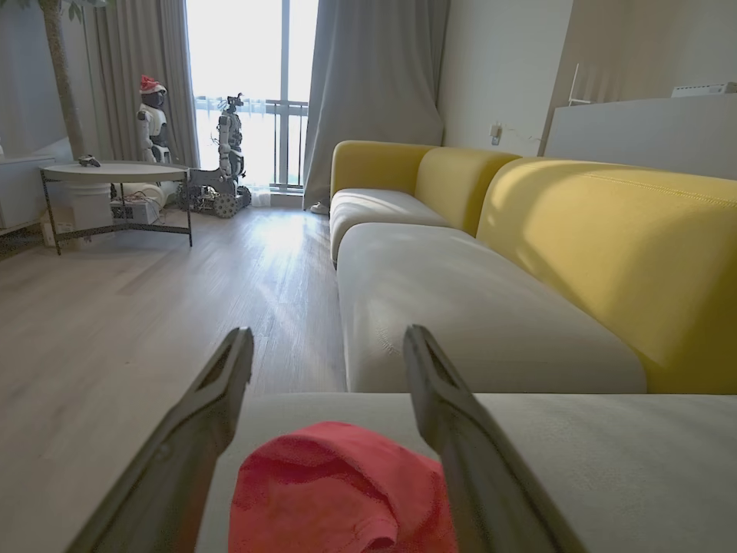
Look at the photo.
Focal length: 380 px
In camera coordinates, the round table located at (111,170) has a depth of 6.6 feet.
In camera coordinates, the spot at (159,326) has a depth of 4.4 feet.
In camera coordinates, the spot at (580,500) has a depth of 1.4 feet.
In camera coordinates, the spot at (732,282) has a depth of 2.3 feet.
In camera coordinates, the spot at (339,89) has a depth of 10.8 feet.
